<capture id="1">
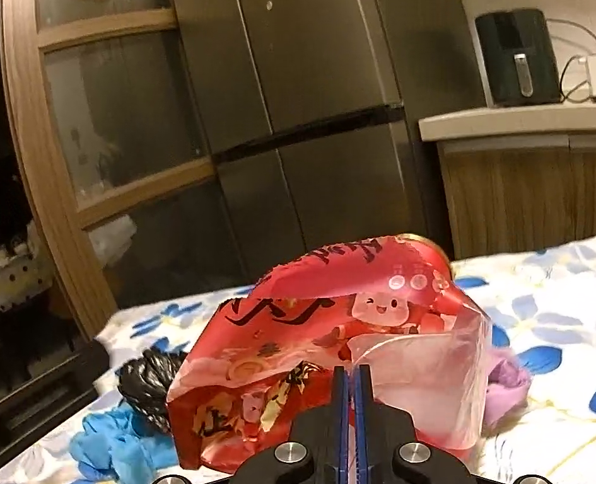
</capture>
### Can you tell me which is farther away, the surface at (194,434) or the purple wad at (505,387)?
the purple wad at (505,387)

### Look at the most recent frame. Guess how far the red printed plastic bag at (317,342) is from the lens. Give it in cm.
13.8 centimeters

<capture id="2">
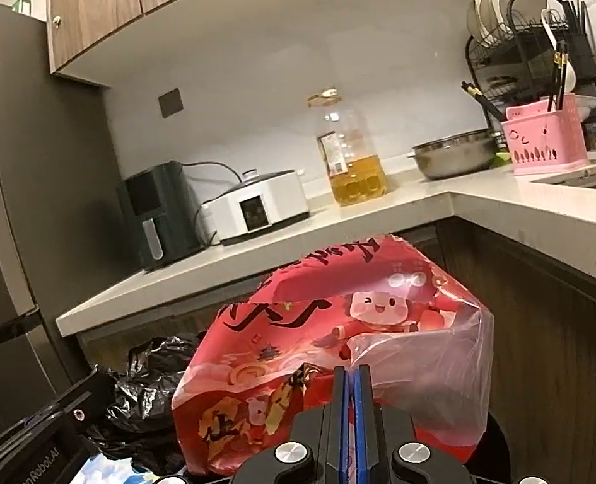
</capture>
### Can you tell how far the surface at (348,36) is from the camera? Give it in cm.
118.5 centimeters

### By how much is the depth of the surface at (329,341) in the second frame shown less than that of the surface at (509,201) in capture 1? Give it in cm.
63.4 centimeters

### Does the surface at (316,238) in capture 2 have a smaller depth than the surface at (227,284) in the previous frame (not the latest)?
yep

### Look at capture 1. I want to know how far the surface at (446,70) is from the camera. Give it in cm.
96.5 centimeters

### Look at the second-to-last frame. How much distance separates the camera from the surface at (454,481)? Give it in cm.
6.3 centimeters

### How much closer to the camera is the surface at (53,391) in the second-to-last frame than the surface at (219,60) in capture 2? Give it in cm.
112.3 centimeters

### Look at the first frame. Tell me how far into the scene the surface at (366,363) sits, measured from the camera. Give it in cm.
12.7 centimeters

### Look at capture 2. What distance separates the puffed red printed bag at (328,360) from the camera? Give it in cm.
12.8 centimeters

